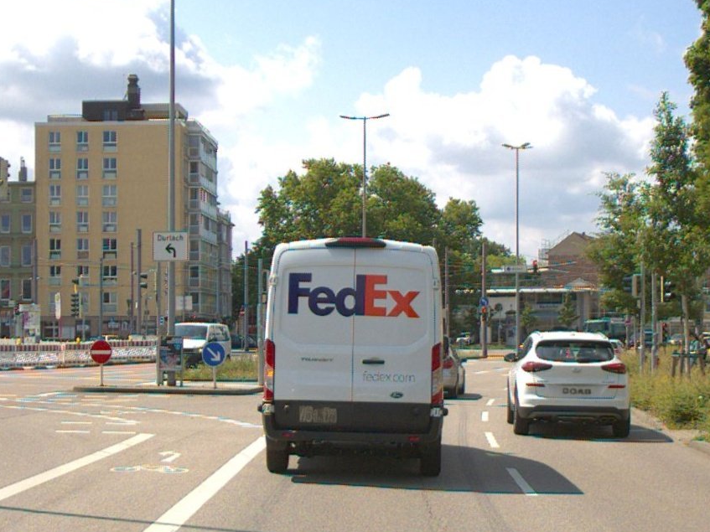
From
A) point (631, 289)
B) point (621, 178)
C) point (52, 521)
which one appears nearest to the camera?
point (52, 521)

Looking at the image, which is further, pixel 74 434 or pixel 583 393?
pixel 583 393

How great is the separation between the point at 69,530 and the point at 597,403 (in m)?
12.1

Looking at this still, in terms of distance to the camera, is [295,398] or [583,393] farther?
[583,393]

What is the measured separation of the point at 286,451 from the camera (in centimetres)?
1510

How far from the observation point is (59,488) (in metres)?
13.3

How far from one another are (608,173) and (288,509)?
35821 mm

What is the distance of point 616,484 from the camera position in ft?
48.4

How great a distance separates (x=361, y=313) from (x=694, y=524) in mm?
4195

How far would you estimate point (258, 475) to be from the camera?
49.1 feet

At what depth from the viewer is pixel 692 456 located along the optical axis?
61.1 ft

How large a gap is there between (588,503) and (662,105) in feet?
52.5

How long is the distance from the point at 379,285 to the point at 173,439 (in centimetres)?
636

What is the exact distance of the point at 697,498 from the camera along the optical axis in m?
13.7

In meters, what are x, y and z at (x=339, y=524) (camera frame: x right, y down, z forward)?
(-0.13, 2.04, 11.18)

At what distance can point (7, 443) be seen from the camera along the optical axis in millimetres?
18204

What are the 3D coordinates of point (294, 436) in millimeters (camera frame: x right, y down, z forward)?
(-625, 1691, 13979)

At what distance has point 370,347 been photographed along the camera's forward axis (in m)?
14.2

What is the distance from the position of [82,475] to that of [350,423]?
300 cm

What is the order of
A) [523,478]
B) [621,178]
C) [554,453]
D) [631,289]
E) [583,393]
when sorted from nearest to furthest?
[523,478] → [554,453] → [583,393] → [631,289] → [621,178]

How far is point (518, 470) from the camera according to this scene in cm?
1610

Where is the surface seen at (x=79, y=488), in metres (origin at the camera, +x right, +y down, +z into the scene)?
(-2.76, 2.12, 13.43)
